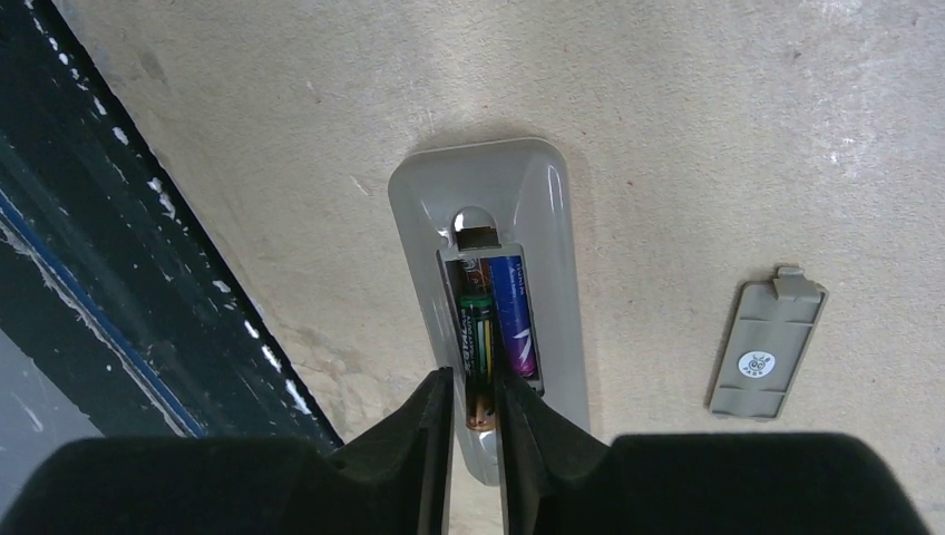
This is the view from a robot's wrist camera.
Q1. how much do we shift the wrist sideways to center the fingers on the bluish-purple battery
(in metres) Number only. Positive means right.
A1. 0.010

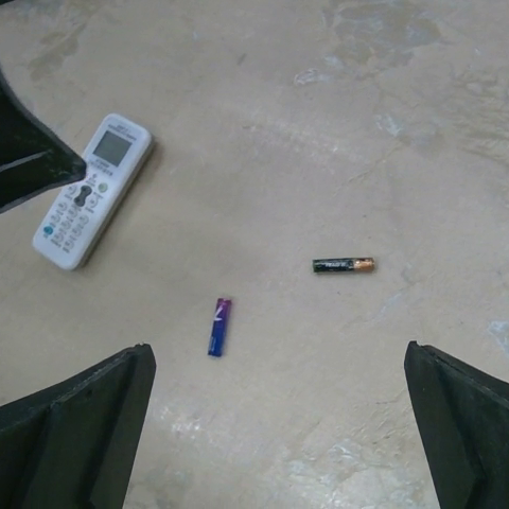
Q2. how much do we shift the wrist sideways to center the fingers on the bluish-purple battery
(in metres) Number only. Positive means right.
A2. -0.045

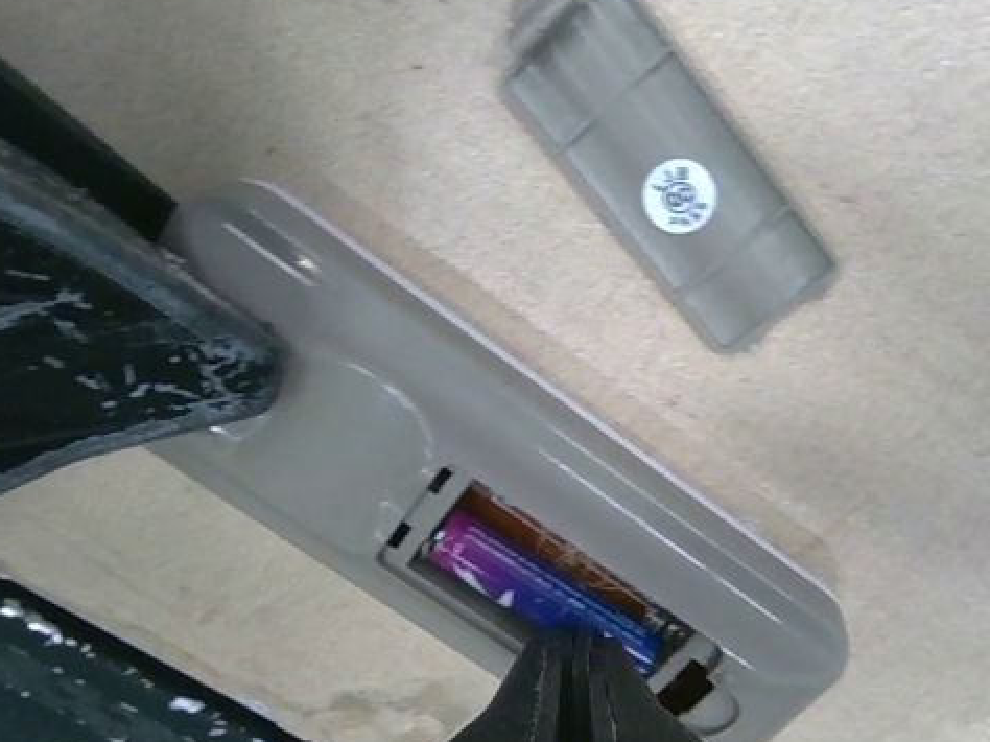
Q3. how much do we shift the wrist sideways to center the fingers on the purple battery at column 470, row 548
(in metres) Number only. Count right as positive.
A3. -0.017

